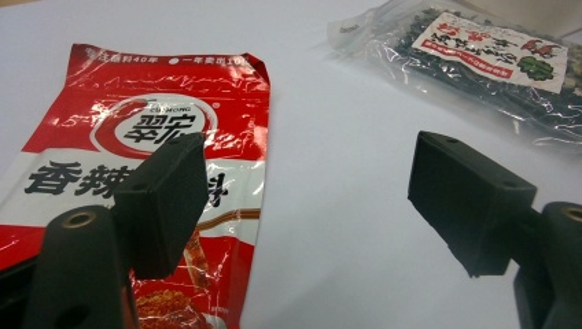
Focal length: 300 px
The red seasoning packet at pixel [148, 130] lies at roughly 21 cm from the camera.
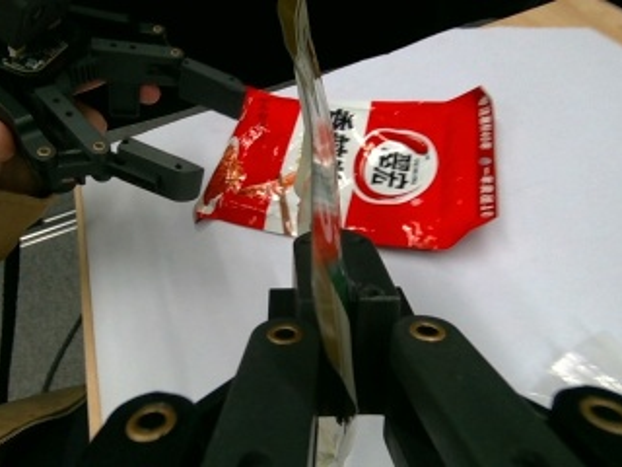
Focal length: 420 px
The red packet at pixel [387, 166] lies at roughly 34 cm from the camera.
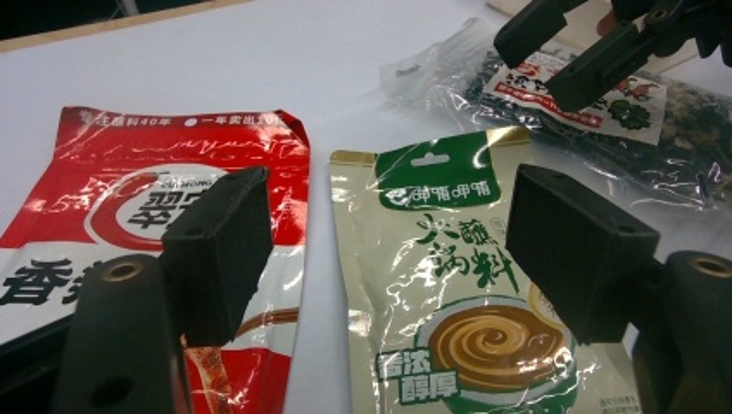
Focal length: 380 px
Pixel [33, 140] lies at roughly 25 cm from the camera.
